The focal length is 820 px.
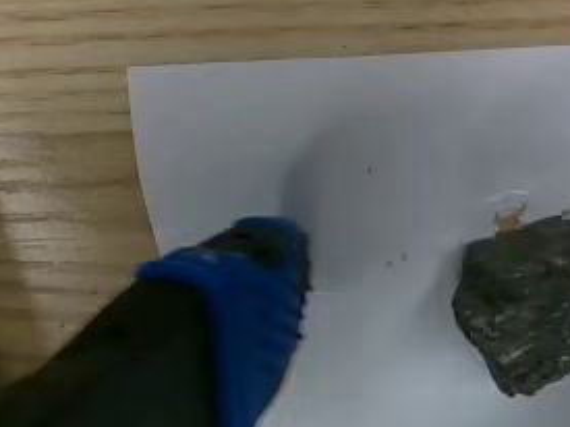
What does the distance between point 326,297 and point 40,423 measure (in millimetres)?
52

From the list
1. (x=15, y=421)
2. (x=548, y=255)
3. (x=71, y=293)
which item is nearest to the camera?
(x=15, y=421)

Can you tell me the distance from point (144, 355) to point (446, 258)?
47mm

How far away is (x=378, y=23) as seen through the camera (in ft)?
0.345

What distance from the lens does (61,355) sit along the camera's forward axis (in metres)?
0.095

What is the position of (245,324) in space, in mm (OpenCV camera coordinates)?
(-5, 15, 112)

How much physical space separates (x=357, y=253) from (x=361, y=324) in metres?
0.012

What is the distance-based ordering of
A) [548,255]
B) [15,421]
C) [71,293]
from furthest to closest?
[71,293]
[548,255]
[15,421]

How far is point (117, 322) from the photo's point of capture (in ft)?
0.328

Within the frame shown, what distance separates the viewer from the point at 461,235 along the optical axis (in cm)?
11.5

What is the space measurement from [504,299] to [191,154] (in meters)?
0.048

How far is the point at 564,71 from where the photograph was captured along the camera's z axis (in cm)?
10.3

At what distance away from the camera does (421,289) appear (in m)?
0.120

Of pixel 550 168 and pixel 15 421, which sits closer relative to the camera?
pixel 15 421

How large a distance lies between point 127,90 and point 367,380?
5.7cm

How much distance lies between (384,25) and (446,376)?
5.5cm

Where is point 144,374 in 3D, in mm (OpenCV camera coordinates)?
(-16, 18, 93)

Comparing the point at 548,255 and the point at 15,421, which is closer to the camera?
the point at 15,421

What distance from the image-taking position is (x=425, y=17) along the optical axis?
0.104 metres

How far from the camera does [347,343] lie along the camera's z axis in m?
0.126

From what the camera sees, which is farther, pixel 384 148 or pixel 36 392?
pixel 384 148

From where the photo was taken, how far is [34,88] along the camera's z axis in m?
0.116

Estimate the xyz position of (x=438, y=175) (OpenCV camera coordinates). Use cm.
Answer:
(2.1, -0.5, 11.2)
